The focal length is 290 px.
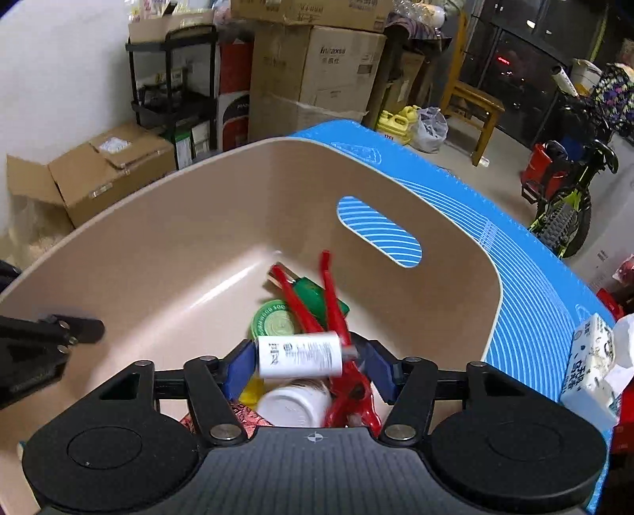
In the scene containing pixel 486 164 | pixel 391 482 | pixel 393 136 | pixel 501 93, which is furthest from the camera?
pixel 501 93

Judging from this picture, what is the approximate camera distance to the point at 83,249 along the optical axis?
0.14 m

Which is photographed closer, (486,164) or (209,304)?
(209,304)

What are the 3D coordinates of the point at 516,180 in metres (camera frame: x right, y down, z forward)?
(1.394, -0.685, 1.643)

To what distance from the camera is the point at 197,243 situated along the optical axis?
8.62 inches

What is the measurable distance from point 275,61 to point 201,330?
33.95 inches

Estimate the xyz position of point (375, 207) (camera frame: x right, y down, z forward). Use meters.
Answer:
(0.046, -0.055, 0.222)

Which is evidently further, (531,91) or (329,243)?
(531,91)

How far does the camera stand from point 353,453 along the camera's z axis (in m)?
0.05

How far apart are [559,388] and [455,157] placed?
1696 millimetres

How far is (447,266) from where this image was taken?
0.20 metres

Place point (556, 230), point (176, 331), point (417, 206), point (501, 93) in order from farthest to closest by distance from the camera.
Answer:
point (501, 93) → point (556, 230) → point (176, 331) → point (417, 206)

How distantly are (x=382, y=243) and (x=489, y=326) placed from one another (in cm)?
20.4

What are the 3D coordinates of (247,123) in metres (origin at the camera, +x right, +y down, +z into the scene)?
(-0.265, -0.592, 1.007)

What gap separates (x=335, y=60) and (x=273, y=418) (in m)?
0.95

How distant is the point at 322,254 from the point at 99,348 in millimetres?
211

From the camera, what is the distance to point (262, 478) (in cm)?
4.4

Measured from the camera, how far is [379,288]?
0.26 meters

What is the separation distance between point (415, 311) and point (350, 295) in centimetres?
6.6

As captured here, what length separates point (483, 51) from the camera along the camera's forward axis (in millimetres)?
1758

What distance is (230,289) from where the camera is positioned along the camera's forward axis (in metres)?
0.26

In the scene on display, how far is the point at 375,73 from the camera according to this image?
918 mm

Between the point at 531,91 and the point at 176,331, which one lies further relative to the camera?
the point at 531,91
